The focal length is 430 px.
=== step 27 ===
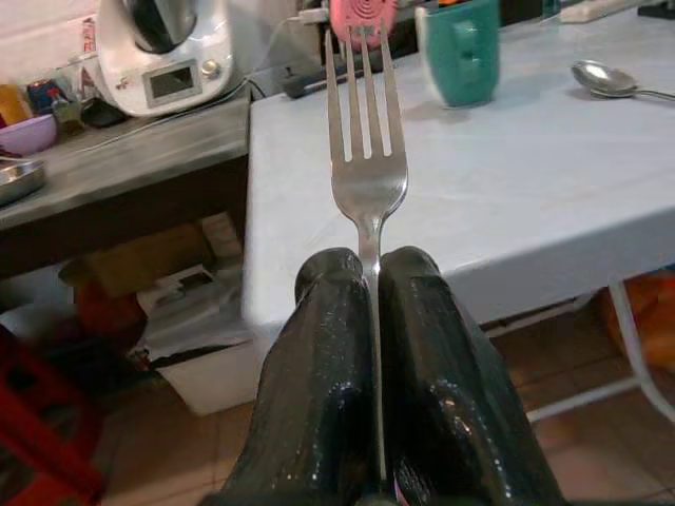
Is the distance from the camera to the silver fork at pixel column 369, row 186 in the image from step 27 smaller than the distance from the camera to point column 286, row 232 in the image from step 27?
Yes
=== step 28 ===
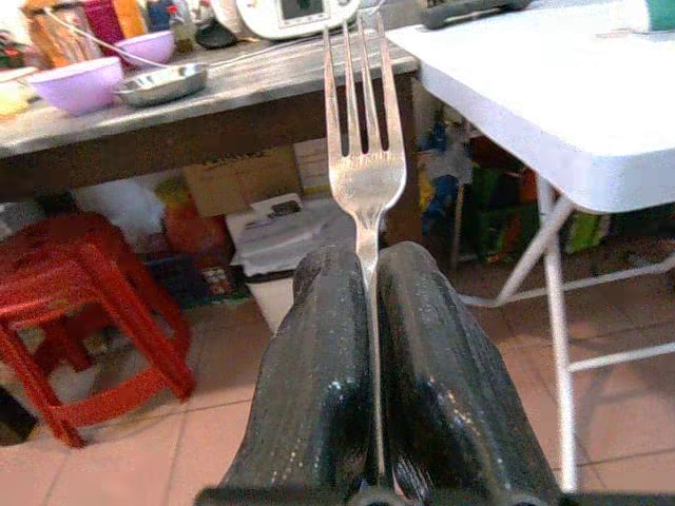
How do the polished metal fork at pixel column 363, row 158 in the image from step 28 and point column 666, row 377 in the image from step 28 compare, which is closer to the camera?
Weighing the polished metal fork at pixel column 363, row 158 in the image from step 28 against point column 666, row 377 in the image from step 28 for camera distance, the nearer is the polished metal fork at pixel column 363, row 158 in the image from step 28.
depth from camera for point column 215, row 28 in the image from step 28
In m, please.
From where the picture was taken, point column 215, row 28 in the image from step 28 is about 1.063m away.
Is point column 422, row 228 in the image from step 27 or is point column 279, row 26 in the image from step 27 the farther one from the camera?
Of point column 422, row 228 in the image from step 27 and point column 279, row 26 in the image from step 27, the more remote from the camera is point column 279, row 26 in the image from step 27.
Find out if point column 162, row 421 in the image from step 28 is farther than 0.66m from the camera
Yes
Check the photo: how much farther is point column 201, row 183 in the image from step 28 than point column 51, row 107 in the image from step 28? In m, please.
How much farther point column 201, row 183 in the image from step 28 is than point column 51, row 107 in the image from step 28 from the camera: 0.362m.
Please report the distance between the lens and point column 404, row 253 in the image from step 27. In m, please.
The estimated depth of point column 404, row 253 in the image from step 27 from the camera is 0.100m.
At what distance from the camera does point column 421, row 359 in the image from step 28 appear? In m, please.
Point column 421, row 359 in the image from step 28 lies at roughly 0.061m from the camera.
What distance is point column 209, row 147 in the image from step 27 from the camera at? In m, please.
The depth of point column 209, row 147 in the image from step 27 is 0.587m.
